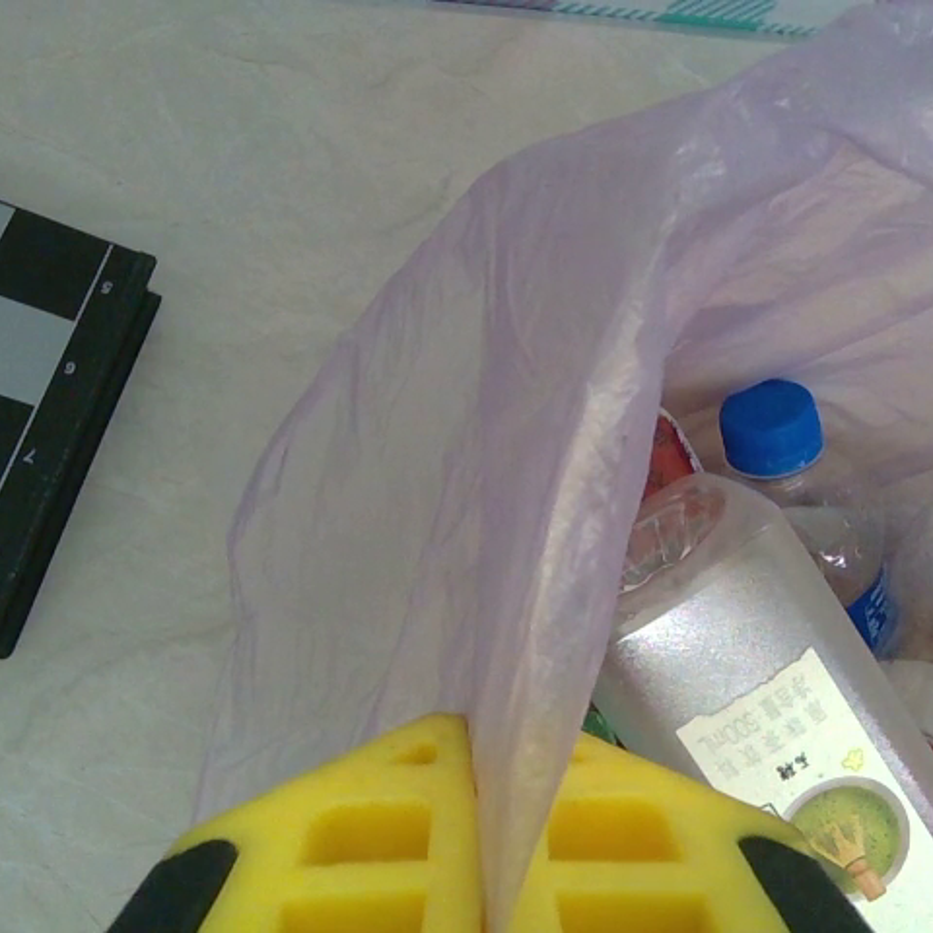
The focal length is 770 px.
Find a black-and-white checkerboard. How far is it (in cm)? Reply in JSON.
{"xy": [8, 319], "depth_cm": 31.2}
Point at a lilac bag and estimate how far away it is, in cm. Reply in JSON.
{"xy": [871, 222], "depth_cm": 15.5}
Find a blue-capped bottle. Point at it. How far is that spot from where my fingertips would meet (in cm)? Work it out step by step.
Where the fingertips would meet: pixel (485, 757), depth ≈ 9.3 cm
Blue-capped bottle: pixel (776, 451), depth ≈ 23.7 cm
Forward = object depth - fingertip depth = 23.7 - 9.3 = 14.4 cm
Right of the fingertips ≈ 9.2 cm
Down from the fingertips ≈ -4.1 cm
Total distance = √(forward² + right² + down²) = √(14.4² + 9.2² + (-4.1)²) = 17.6 cm
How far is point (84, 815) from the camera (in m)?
0.32
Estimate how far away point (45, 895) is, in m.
0.30
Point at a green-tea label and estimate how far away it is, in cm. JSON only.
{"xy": [790, 749], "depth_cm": 15.6}
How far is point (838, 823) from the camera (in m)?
0.16
